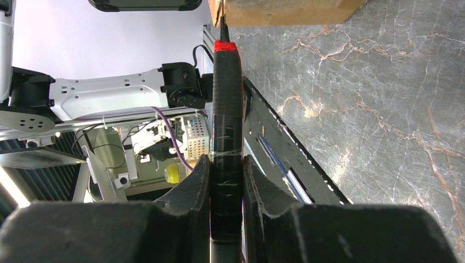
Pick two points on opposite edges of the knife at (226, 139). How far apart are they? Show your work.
Physical span ≈ 1.6 cm
Endpoints: (212, 139), (242, 139)
Span in pixels = 242 - 212 = 30 px
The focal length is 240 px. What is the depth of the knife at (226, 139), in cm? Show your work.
Distance = focal length * physical span / span in pixels = 240 * 1.6 / 30 = 12.8 cm
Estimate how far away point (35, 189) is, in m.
3.401
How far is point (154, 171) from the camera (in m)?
4.549
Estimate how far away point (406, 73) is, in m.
0.162
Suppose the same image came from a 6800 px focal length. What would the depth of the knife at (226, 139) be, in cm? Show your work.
Distance = focal length * physical span / span in pixels = 6800 * 1.6 / 30 = 362.7 cm
